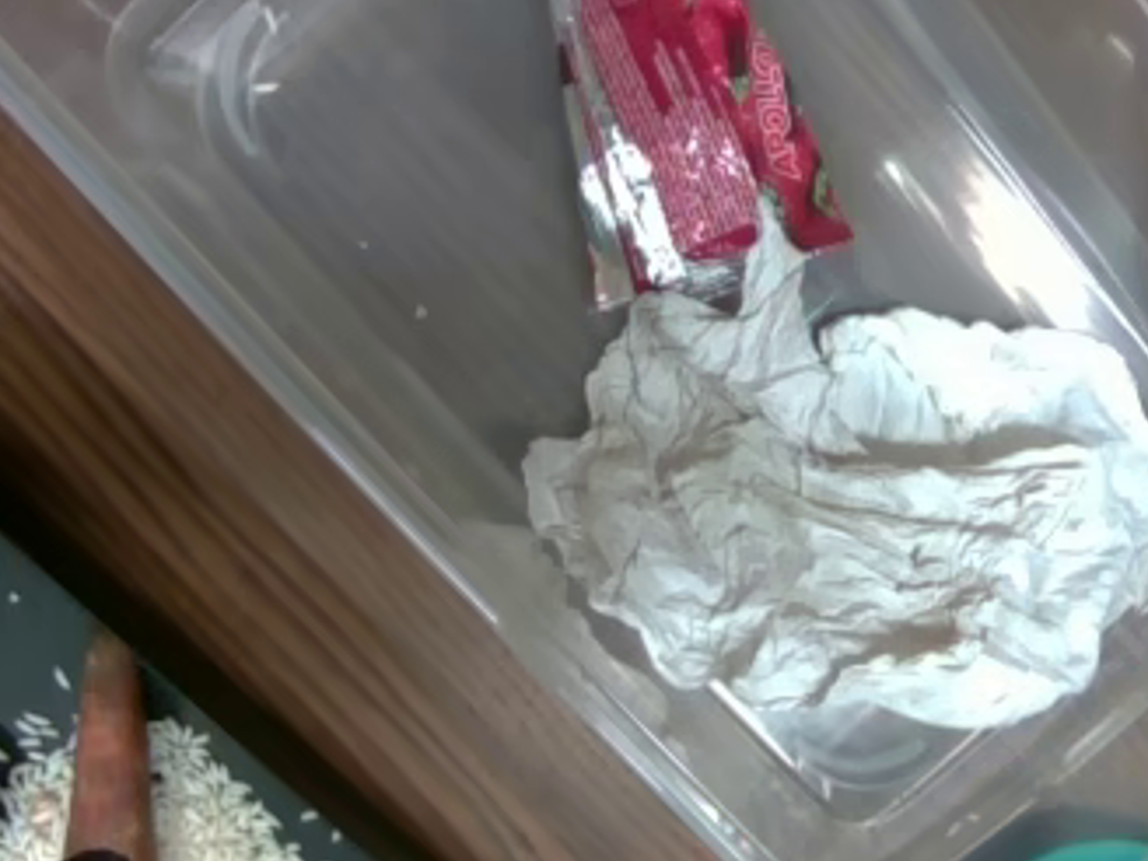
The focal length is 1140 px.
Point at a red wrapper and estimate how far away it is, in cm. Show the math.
Position in the image: (687, 127)
Edges: (568, 100), (778, 63)
Size in pixels = √((778 - 568)² + (100 - 63)²) = 213 px
Real size ≈ 5.3 cm
Distance = focal length · real size / size in pixels = 1140 · 5.3 / 213 = 28.4 cm
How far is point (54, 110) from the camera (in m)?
0.201
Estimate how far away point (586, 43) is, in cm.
27.4
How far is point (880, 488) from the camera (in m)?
0.294
